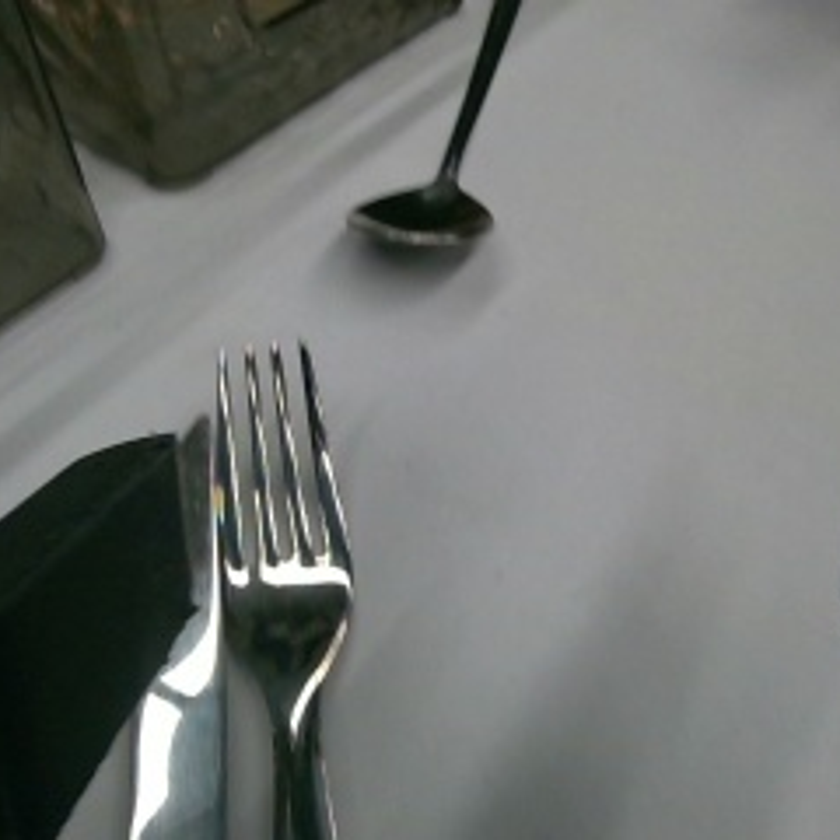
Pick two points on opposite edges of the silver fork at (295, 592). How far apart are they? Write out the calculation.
True span ≈ 2.2 cm
Edge pixels: (225, 600), (350, 586)
Span in the image = √((350 - 225)² + (600 - 586)²) = 126 px
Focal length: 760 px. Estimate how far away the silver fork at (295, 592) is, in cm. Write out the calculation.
Distance from the camera = focal length × true span / span in the image = 760 × 2.2 / 126 = 13.3 cm
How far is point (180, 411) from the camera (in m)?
0.16
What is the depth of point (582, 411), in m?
0.17
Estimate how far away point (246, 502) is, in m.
0.15
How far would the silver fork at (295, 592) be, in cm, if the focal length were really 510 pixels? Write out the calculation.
Distance from the camera = focal length × true span / span in the image = 510 × 2.2 / 126 = 8.9 cm
